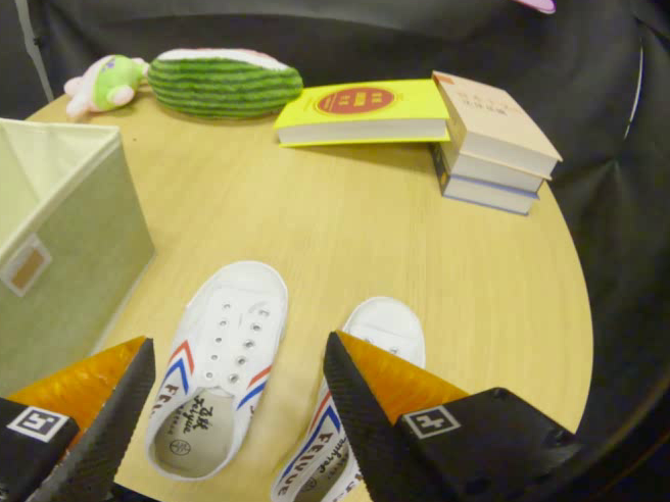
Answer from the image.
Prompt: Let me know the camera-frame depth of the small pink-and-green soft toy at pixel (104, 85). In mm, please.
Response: 429 millimeters

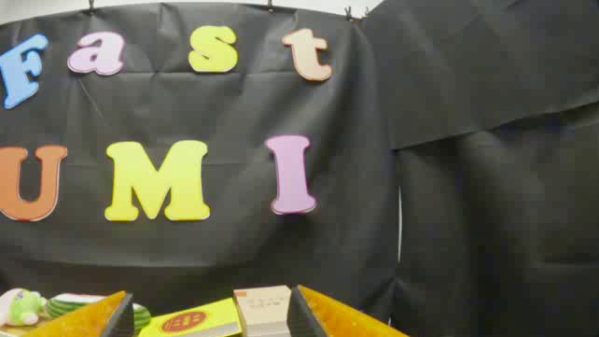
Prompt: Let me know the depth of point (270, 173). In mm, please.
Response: 1008 millimeters

